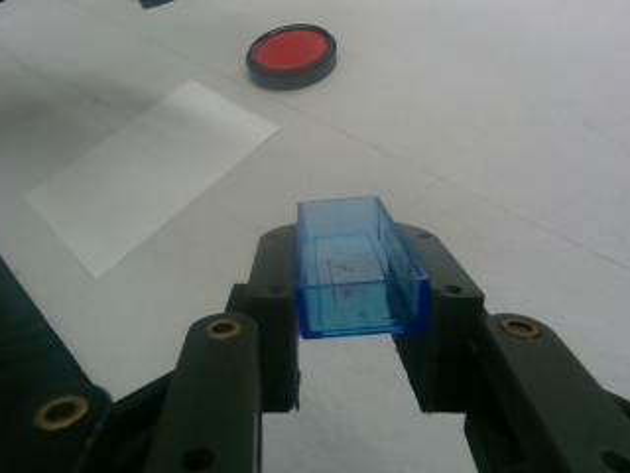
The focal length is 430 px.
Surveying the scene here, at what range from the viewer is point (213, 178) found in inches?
10.60

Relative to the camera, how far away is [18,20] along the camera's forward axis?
17.61 inches

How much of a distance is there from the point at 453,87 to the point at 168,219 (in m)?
0.205

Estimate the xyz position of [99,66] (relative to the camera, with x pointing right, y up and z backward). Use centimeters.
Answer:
(-19.0, 15.0, -37.0)

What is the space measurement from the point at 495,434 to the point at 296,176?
8.23 inches

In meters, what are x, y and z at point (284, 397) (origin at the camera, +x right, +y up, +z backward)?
(-0.006, -0.029, -0.078)

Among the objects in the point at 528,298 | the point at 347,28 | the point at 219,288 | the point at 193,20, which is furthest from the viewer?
the point at 193,20

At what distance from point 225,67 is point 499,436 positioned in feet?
1.109

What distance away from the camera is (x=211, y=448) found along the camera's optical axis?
0.048 metres

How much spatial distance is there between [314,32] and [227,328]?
31.2cm

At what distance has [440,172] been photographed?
24.7cm

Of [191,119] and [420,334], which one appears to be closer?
[420,334]

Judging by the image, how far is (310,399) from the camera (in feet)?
0.598

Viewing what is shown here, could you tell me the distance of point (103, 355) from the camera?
0.207 meters

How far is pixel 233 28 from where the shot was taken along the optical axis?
0.377m

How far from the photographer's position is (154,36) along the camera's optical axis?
388 millimetres

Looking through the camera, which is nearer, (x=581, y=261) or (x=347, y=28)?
(x=581, y=261)
